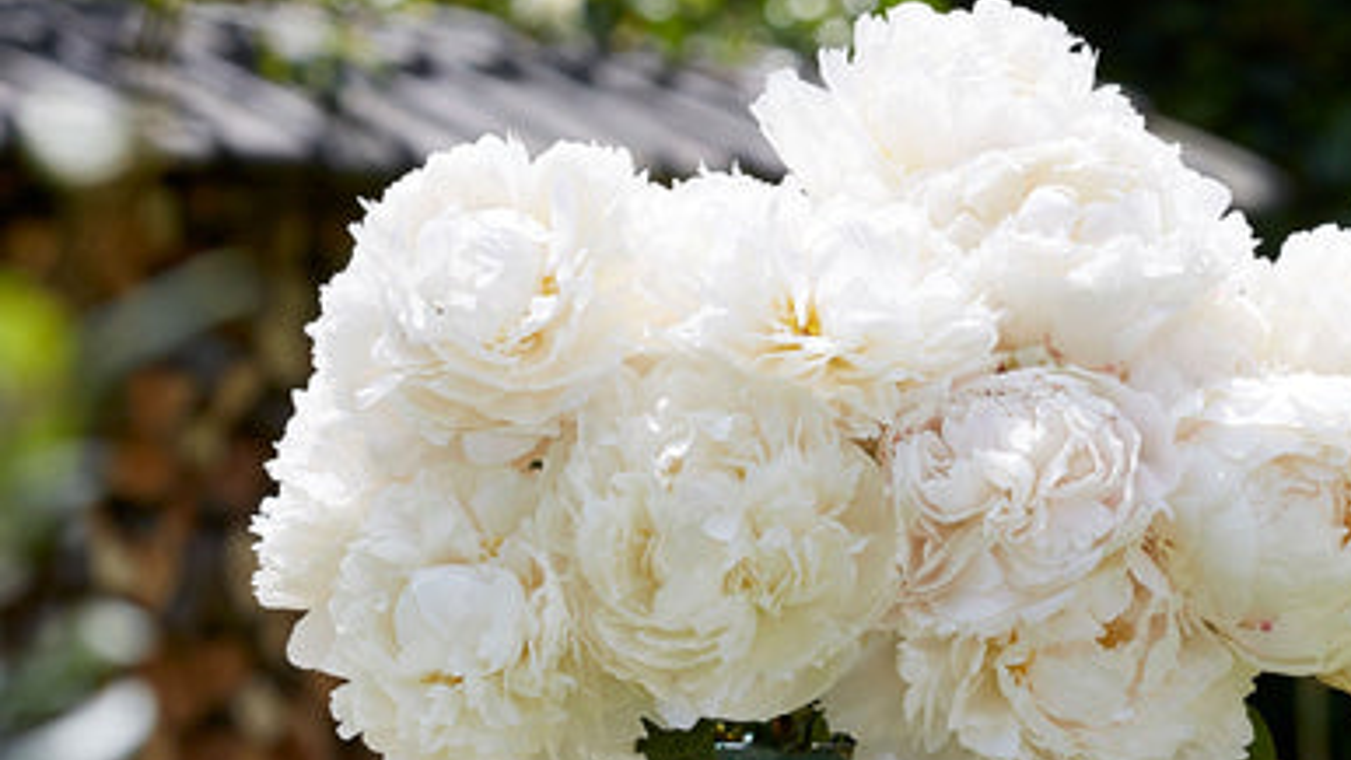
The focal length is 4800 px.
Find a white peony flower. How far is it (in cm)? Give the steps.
Position in the image: (1027, 183)
Endpoints: (827, 54), (1240, 334)
Size in the image = sqrt((1240 - 827)^2 + (334 - 54)^2) = 499 px
Physical size ≈ 16.4 cm
Depth = focal length * physical size / size in the image = 4800 * 16.4 / 499 = 157.8 cm
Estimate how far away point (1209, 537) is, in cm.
151.3
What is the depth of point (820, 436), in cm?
151.6
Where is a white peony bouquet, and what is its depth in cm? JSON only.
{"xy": [887, 453], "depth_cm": 154.0}
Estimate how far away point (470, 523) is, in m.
1.548
